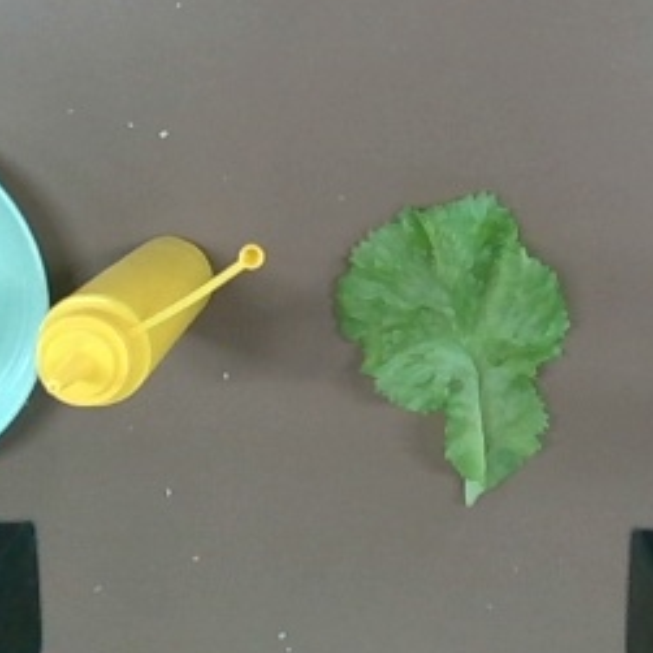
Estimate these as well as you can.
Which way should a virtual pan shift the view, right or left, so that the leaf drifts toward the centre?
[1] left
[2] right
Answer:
[2]
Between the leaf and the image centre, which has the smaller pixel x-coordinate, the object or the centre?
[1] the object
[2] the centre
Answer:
[2]
